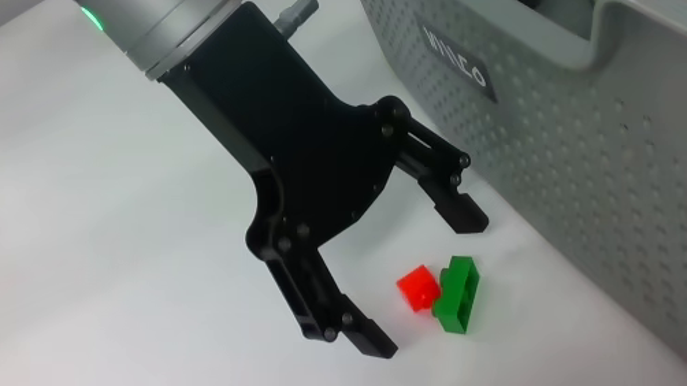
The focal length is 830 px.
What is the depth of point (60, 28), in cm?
71.6
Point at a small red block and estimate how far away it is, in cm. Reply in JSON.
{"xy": [418, 289], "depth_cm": 37.1}
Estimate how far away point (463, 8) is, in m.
0.287
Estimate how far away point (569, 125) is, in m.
0.266
